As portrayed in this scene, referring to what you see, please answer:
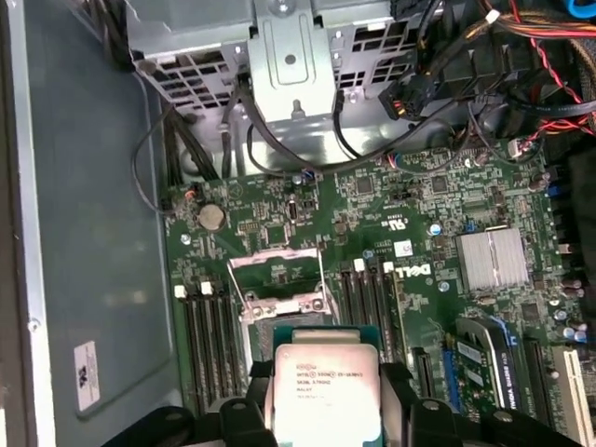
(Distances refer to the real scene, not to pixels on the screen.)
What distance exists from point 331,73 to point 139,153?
0.150 metres

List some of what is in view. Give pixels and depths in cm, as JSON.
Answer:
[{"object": "finned heatsink", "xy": [494, 262], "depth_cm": 27.1}, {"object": "cpu cover", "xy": [277, 256], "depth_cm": 28.9}]

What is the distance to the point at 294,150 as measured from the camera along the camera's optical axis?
30.5cm

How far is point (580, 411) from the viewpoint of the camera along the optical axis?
26.5 centimetres

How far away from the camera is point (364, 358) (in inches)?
5.68

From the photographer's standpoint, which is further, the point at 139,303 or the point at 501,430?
the point at 139,303

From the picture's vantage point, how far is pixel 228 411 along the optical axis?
10.2 cm

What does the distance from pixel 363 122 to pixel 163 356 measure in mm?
240

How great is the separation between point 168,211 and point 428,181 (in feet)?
0.678

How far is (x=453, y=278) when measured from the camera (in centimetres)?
28.1

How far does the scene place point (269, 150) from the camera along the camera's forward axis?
30.7cm

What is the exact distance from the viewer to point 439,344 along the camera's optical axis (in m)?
0.278

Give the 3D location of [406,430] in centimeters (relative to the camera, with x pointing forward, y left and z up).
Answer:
(10.7, -3.2, -5.9)

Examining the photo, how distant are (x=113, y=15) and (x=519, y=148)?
29.4 cm

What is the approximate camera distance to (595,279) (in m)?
0.252

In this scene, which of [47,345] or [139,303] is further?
[139,303]

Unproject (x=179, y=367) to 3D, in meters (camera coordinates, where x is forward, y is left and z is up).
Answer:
(0.286, 0.093, -0.108)

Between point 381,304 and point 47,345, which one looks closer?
point 47,345
